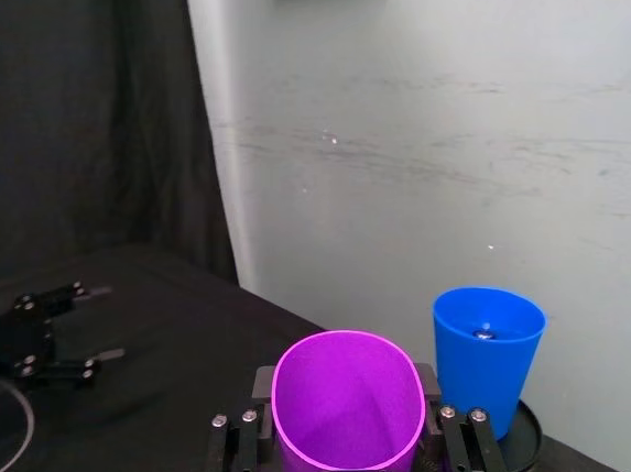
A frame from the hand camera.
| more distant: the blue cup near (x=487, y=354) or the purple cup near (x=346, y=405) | blue cup |
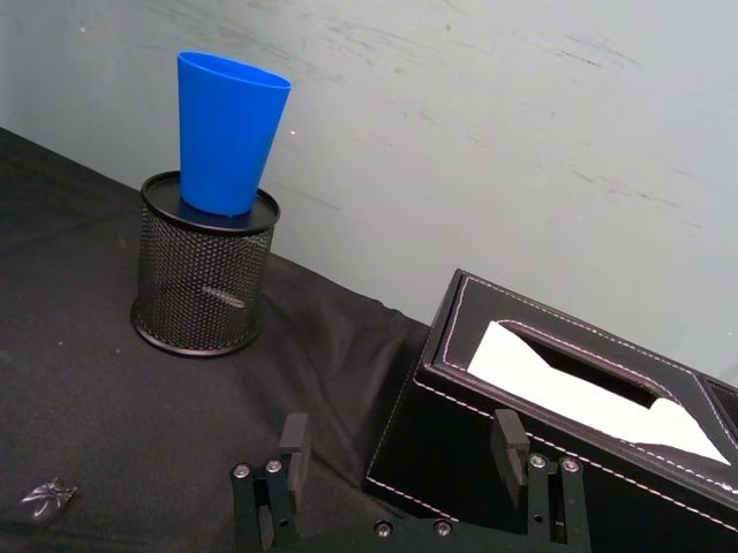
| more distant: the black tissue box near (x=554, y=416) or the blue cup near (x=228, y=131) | blue cup |
